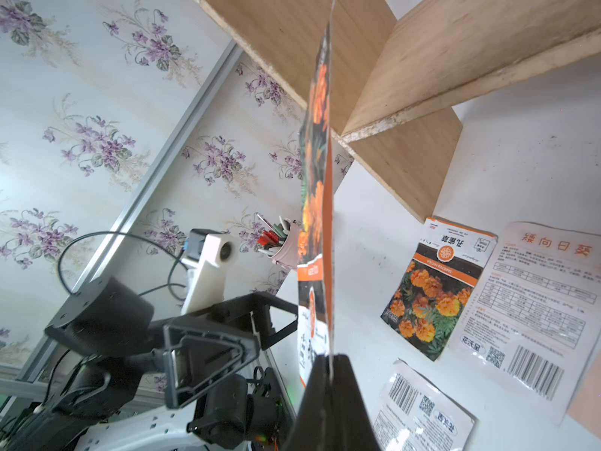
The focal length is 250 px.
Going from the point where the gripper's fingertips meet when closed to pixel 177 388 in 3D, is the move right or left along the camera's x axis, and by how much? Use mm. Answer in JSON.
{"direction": "left", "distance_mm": 109}

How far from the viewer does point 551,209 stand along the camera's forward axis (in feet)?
0.890

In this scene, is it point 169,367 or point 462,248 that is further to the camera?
point 462,248

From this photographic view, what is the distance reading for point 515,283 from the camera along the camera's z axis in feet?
0.876

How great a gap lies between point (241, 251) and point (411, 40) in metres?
0.592

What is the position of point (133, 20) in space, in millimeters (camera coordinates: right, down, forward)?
(-334, -388, 548)

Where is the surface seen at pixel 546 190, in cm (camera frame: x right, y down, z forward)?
(30.7, -4.1, 28.4)

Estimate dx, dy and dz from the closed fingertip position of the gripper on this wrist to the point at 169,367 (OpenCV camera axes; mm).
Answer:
(-116, 57, 124)

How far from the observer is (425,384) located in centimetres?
30.0

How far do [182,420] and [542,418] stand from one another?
446 millimetres

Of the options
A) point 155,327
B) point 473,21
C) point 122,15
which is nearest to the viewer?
point 473,21

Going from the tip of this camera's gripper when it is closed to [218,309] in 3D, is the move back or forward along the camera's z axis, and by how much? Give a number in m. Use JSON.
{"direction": "forward", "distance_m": 0.188}

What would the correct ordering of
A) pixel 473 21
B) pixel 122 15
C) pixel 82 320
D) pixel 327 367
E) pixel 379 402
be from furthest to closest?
pixel 122 15 → pixel 379 402 → pixel 82 320 → pixel 473 21 → pixel 327 367

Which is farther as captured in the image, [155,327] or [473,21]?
[155,327]

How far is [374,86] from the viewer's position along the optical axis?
0.302 m

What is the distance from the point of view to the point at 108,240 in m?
0.580

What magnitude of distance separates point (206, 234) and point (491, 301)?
0.338 m

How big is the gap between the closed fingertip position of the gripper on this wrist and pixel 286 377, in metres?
0.482

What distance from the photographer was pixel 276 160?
70.8cm

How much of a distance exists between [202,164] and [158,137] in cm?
10.1

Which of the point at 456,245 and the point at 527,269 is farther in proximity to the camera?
the point at 456,245

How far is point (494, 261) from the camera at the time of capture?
11.71 inches

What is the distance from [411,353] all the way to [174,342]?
287mm

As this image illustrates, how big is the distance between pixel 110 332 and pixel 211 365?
0.127m

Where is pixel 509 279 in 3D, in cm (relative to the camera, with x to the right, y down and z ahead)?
(24.6, 5.9, 27.4)

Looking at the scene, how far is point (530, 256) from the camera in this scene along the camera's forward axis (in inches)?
10.50

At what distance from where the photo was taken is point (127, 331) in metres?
0.284
